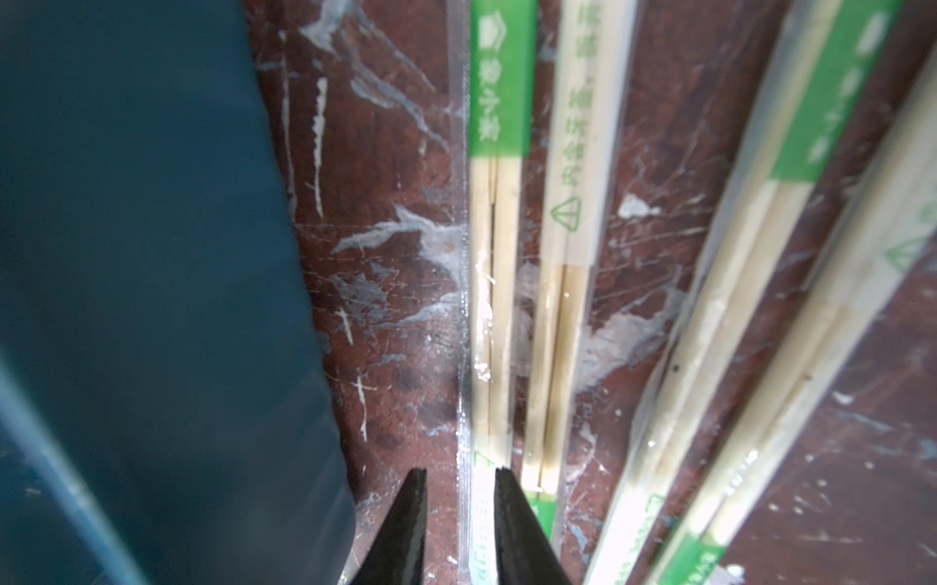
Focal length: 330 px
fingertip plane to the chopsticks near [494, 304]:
1.3 centimetres.
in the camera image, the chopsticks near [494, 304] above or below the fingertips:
Above.
